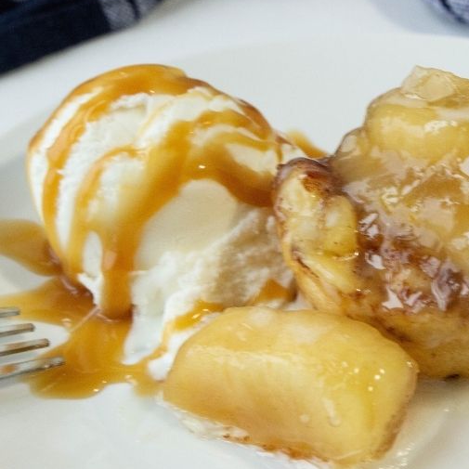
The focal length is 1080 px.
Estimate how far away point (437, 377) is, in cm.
23.2
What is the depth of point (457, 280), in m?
0.215
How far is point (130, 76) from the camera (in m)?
0.256
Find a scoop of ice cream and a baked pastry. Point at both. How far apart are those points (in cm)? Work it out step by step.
Scoop of ice cream: pixel (159, 193), depth ~ 24.7 cm
Baked pastry: pixel (449, 221), depth ~ 21.6 cm
Difference across the image ~ 6.4 cm
Depth difference = 24.7 - 21.6 = 3.1 cm
Straight-line distance = sqrt(difference across the image**2 + depth difference**2) = sqrt(6.4**2 + 3.1**2) = 7.1 cm
